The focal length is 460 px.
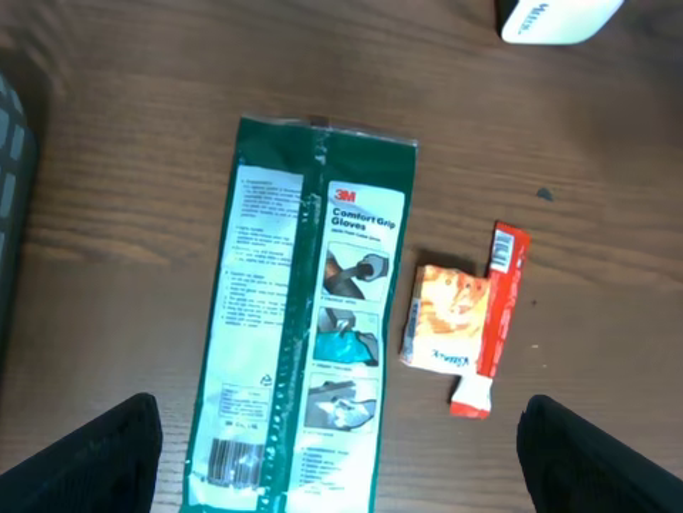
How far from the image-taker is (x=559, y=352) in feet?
1.244

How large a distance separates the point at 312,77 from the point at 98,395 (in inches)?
11.23

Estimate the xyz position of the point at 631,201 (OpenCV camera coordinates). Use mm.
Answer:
(254, -48, 406)

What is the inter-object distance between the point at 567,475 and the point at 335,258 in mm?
267

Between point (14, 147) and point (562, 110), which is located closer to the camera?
point (14, 147)

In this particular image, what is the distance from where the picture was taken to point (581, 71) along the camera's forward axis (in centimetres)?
41.2

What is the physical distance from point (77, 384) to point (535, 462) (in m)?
0.321

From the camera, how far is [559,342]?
1.247 feet

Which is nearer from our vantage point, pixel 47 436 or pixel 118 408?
pixel 118 408

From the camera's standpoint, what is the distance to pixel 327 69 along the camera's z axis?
372 mm

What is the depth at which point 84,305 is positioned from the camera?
0.323 meters

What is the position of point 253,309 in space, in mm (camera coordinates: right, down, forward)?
(-63, 38, 331)

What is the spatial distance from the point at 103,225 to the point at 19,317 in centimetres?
8.3

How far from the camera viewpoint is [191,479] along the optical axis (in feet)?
1.028

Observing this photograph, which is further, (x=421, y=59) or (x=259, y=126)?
(x=421, y=59)

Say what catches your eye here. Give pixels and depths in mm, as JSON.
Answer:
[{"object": "glove packet", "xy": [306, 314], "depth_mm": 333}, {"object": "table", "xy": [660, 214], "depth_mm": 409}]

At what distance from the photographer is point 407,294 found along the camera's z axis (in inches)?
14.29

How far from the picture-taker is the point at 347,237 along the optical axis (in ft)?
1.122
